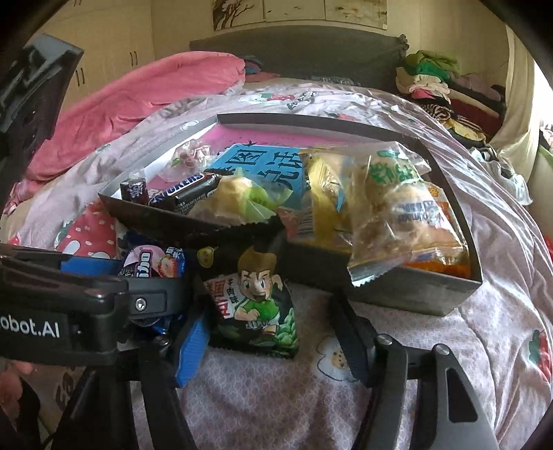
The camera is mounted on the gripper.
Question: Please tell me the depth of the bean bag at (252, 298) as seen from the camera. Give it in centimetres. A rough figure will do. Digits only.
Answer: 9

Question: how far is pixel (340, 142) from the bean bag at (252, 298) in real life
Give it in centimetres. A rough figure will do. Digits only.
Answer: 24

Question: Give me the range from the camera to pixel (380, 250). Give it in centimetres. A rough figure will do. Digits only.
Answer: 7

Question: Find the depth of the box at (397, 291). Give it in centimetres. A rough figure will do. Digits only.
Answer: 9

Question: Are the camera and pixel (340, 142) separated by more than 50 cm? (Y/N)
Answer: N

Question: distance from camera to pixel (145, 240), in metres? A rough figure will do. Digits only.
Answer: 0.13

